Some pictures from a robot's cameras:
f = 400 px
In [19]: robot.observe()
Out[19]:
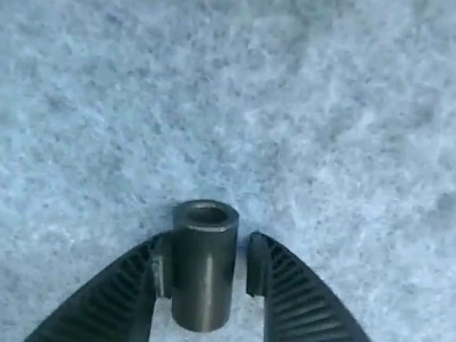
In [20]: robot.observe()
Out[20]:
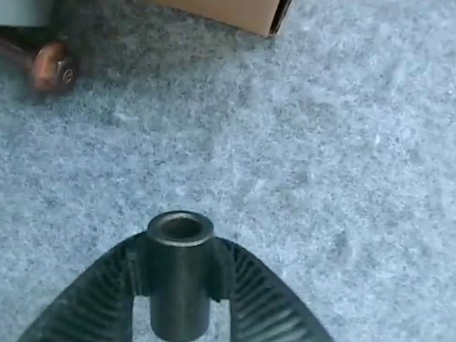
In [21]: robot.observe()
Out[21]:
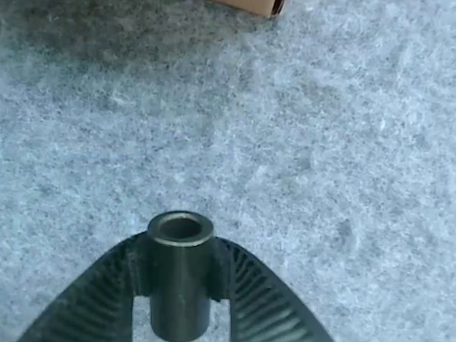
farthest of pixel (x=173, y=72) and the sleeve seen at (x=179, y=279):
Pixel (x=173, y=72).
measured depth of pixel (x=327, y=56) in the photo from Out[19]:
100 millimetres.
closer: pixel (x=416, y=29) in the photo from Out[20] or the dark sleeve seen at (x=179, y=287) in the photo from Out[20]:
The dark sleeve seen at (x=179, y=287) in the photo from Out[20].
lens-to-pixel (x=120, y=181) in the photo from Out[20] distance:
163 millimetres.
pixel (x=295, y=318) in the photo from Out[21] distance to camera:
90 millimetres.
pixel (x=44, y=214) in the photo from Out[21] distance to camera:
157 millimetres.
